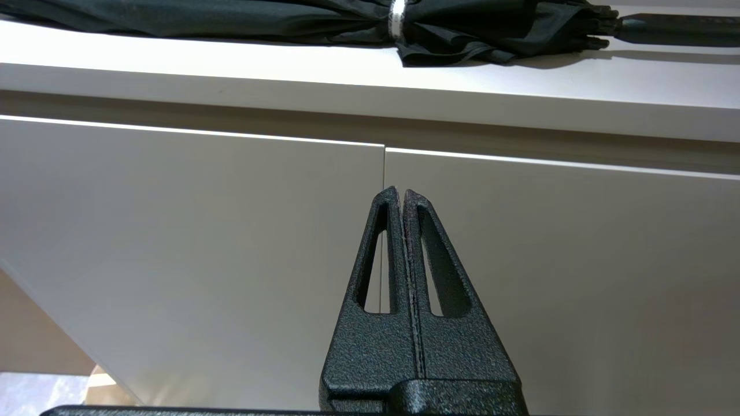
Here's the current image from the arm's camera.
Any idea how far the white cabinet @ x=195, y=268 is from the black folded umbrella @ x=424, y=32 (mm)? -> 336
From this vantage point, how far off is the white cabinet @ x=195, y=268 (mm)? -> 417
